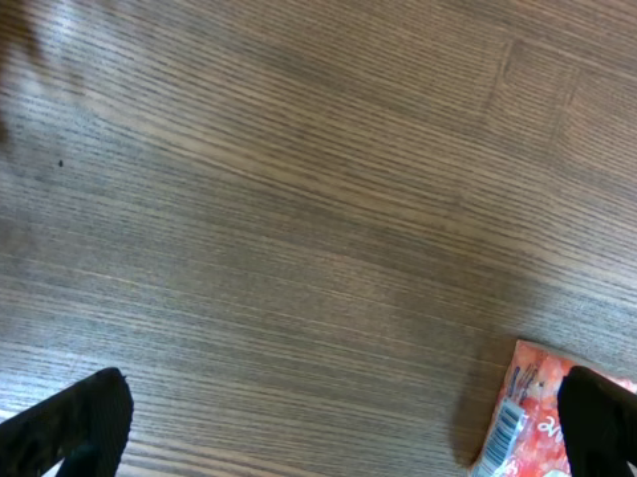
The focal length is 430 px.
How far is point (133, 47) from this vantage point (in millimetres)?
178

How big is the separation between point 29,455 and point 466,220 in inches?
6.95

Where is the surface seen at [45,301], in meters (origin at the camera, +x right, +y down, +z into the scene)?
(-0.112, 0.026, 0.184)

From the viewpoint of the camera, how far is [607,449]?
0.248 ft

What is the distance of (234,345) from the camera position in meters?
0.193

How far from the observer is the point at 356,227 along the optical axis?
0.193 m

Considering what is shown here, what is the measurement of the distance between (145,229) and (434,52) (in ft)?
0.485

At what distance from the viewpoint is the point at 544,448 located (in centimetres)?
18.8

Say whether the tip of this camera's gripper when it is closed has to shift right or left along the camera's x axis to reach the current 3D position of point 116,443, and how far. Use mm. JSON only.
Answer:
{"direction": "left", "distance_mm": 48}

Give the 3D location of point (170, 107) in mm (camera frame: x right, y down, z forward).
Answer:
(-61, -54, 181)

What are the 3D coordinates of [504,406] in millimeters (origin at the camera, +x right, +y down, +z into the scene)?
(90, 81, 201)

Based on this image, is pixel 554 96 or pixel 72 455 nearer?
pixel 72 455

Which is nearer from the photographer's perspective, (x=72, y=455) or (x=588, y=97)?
(x=72, y=455)

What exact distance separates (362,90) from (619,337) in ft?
0.590

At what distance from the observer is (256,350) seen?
194 millimetres

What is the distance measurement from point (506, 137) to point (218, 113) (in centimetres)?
13.0

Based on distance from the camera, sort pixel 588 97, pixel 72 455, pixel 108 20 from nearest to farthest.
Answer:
pixel 72 455
pixel 108 20
pixel 588 97

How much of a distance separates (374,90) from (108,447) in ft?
0.528

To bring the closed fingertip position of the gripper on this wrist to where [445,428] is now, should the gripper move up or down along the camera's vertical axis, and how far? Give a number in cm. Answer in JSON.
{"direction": "down", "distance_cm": 5.9}

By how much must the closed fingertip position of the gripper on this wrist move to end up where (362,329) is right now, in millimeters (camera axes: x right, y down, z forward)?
(15, 8, 102)

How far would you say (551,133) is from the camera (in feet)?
0.648

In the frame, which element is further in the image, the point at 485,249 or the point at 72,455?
the point at 485,249

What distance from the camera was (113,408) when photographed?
0.301 feet

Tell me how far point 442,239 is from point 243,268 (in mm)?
91

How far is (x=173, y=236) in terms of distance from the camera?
7.33 inches

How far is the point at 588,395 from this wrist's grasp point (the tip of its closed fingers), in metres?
0.050

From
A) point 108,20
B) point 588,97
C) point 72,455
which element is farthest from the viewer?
point 588,97
